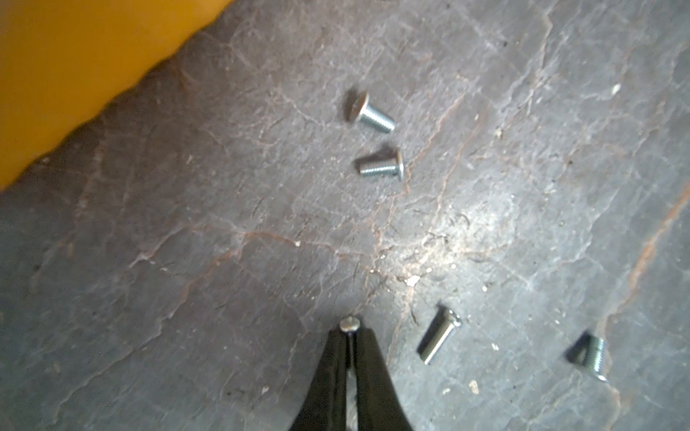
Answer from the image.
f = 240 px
From this vantage point, how far off is the held screw at (350, 322)?
A) 18 cm
B) 10 cm
=> B
Determine whether point (65, 274) is positioned at a distance of less than 4 cm from the camera.
A) No
B) Yes
=> A
At what distance from the camera does point (367, 227) appear?
A) 5 cm
B) 2 cm
C) 9 cm
D) 1 cm
=> C
Let me know the depth of point (528, 133).
A) 24 cm
B) 10 cm
C) 15 cm
=> B
Q: distance between the held screw at (350, 322) and point (304, 288)? A rough figure will do.
=> 2 cm.
